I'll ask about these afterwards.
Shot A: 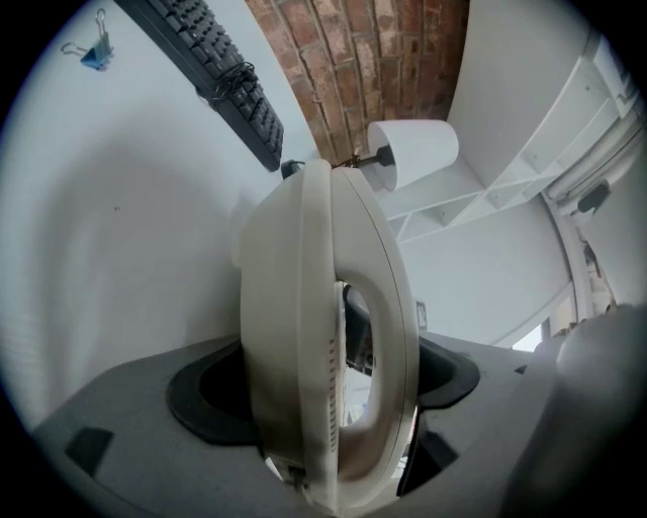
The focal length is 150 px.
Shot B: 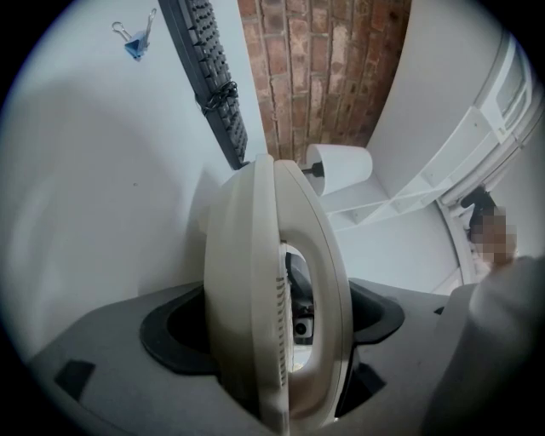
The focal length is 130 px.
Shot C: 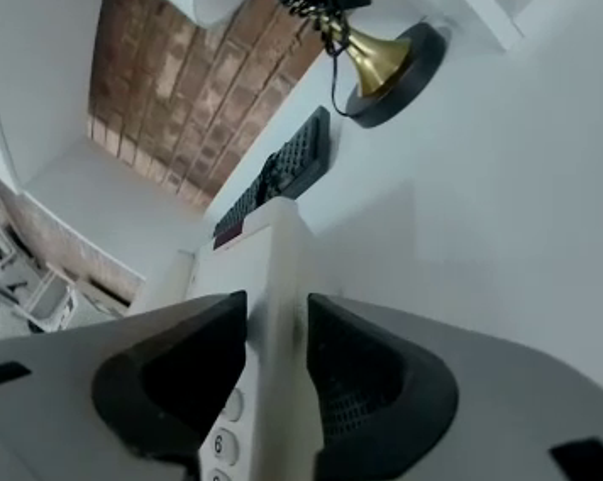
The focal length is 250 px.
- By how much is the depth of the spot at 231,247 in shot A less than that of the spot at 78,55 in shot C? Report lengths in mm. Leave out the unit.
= 193
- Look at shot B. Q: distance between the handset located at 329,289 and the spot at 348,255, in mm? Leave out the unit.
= 1013
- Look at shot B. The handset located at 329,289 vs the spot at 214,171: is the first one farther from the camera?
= no
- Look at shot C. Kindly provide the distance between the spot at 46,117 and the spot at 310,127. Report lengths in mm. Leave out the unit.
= 574
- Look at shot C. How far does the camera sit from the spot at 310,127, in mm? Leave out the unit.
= 320
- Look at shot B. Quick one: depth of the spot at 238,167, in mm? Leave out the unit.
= 249
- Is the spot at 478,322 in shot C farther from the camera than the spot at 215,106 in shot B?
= no
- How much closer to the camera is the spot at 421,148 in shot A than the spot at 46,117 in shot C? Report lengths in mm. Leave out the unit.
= 129
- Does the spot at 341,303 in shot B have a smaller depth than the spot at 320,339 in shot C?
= yes
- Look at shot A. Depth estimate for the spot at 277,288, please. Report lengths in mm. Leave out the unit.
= 71
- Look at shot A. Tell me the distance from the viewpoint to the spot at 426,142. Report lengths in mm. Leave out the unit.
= 224
